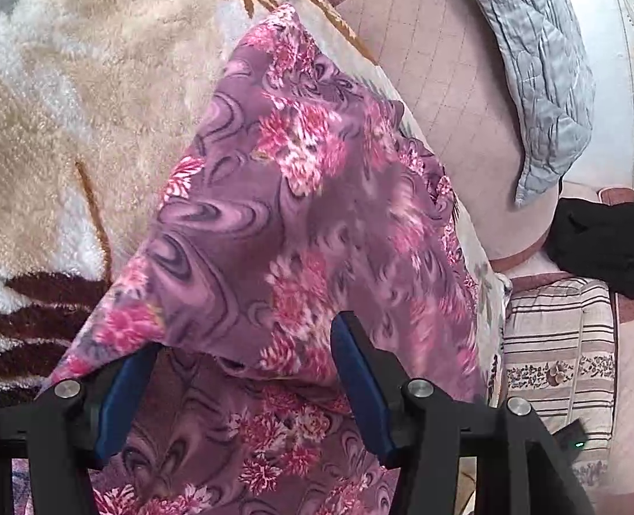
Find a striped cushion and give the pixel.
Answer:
[558, 344]

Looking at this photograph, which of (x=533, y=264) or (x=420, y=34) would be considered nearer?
(x=420, y=34)

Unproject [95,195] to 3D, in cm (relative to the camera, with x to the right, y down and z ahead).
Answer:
(-6.9, -1.9, 9.6)

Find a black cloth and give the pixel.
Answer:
(610, 246)

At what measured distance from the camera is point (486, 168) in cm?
51.1

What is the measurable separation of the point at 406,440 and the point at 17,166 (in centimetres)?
12.4

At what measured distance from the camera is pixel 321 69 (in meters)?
0.21

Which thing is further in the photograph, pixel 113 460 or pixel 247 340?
pixel 247 340

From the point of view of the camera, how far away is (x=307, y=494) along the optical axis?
156 millimetres

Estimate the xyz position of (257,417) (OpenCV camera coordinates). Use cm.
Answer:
(-2.4, 7.2, 14.6)

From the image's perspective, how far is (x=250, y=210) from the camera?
0.13 meters

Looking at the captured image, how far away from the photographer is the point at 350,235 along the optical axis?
0.617 ft

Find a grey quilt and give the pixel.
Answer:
(522, 20)

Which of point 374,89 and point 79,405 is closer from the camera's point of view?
point 79,405

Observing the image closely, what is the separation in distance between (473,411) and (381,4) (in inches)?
15.93

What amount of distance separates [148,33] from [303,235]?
0.364ft

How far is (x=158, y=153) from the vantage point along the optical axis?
4.61 inches

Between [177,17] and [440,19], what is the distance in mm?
336

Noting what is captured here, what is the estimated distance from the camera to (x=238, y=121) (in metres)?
0.14

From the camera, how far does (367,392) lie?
0.291 ft
